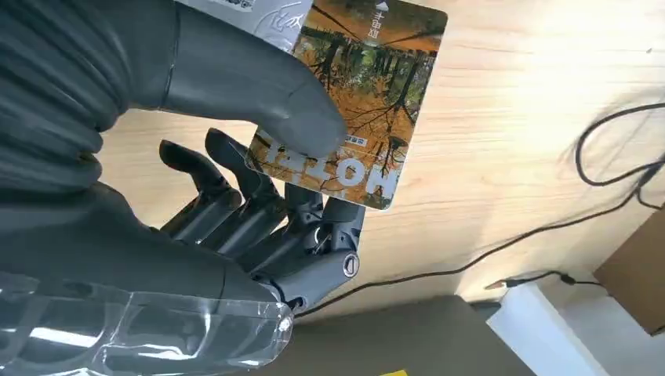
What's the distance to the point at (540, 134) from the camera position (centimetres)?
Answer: Around 32.5 centimetres.
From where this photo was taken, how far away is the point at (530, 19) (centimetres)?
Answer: Around 24.0 centimetres.
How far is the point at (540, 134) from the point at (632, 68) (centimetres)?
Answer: Around 8.8 centimetres.
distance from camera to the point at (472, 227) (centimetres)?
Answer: Around 40.4 centimetres.
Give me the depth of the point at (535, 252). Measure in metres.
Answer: Around 0.495 metres.
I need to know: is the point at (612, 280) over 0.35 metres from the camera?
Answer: Yes.
